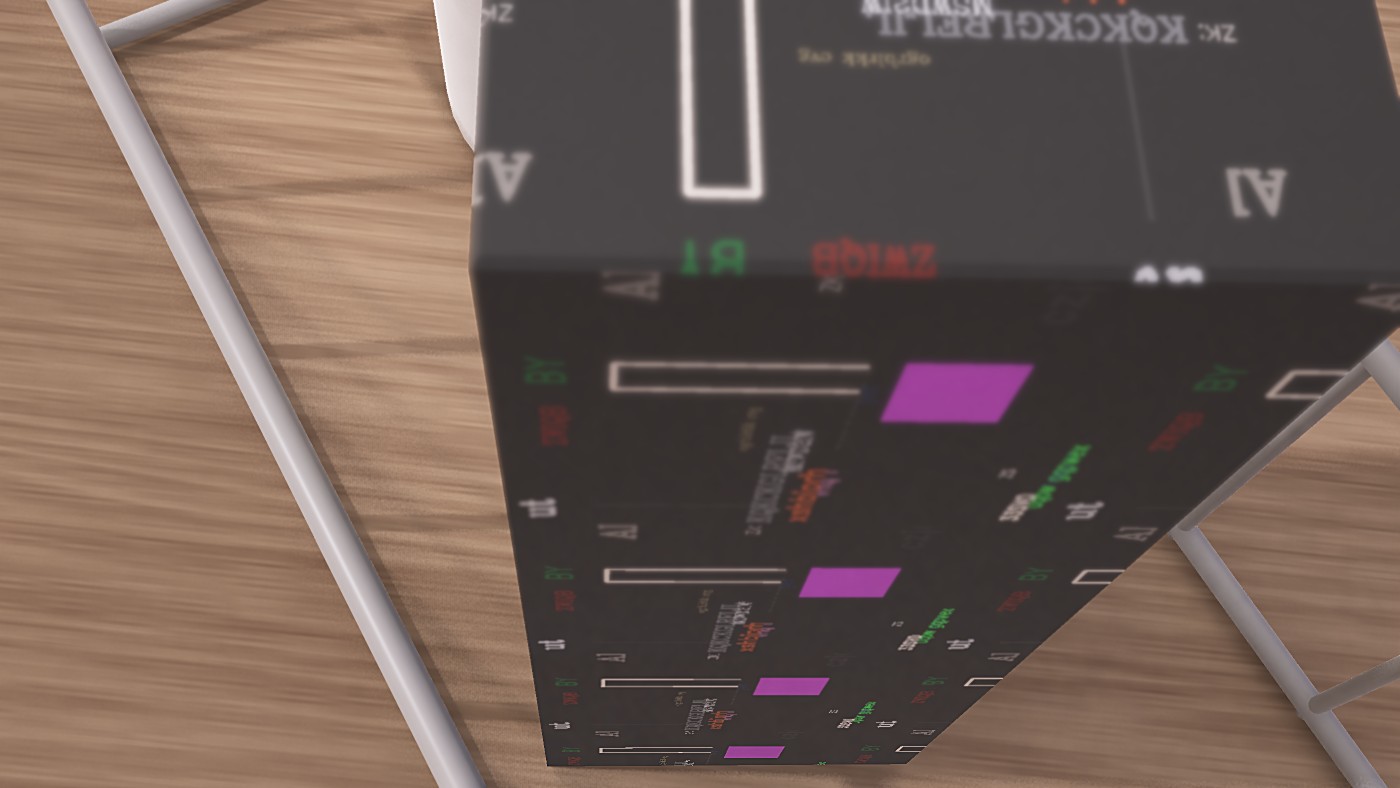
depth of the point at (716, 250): 4.3 in
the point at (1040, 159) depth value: 4.5 in
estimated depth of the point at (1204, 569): 12.7 in
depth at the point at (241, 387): 9.0 in
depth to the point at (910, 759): 11.8 in
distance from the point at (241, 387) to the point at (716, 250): 5.5 in
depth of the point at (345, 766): 11.7 in
